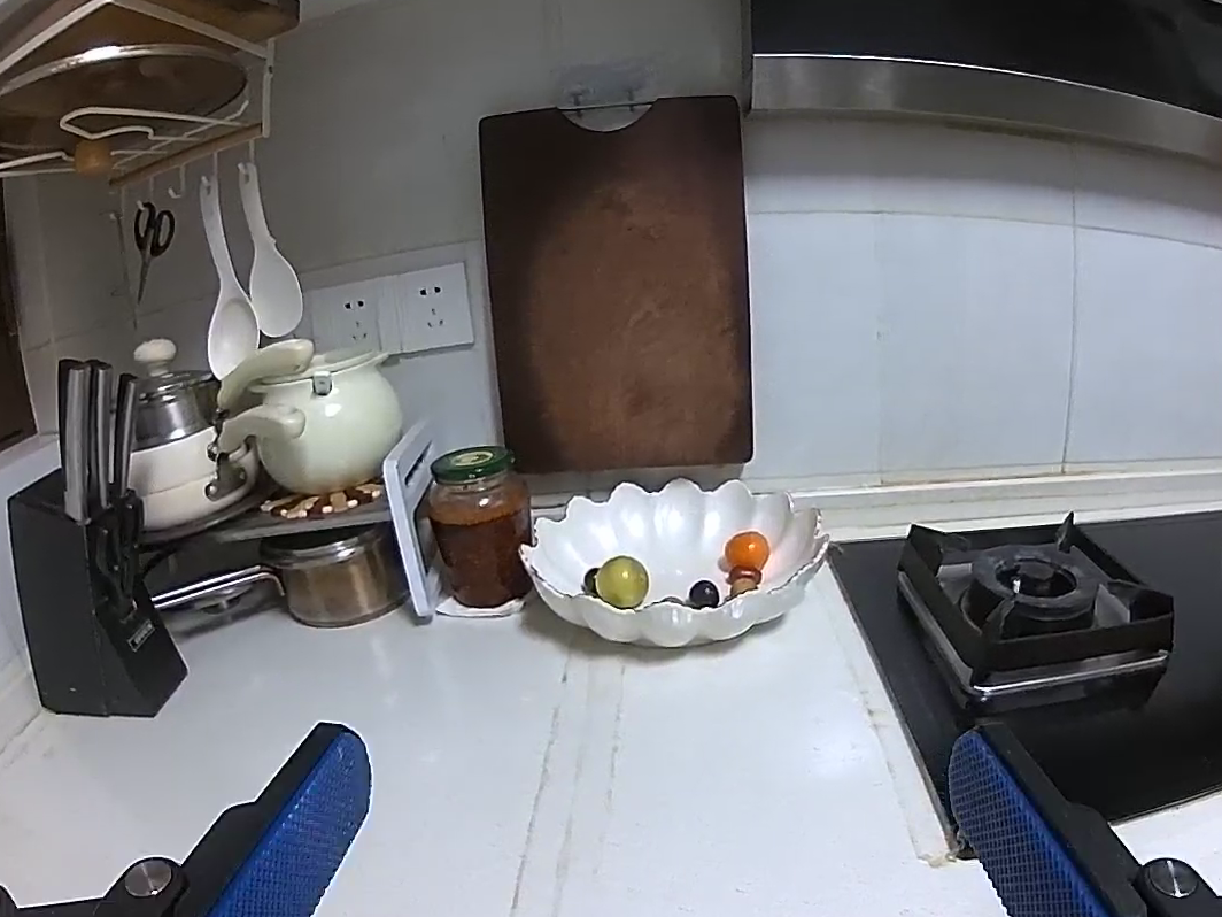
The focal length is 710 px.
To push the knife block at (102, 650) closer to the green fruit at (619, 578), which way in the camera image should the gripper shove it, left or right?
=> Right.
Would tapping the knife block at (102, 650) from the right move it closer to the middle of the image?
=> No.
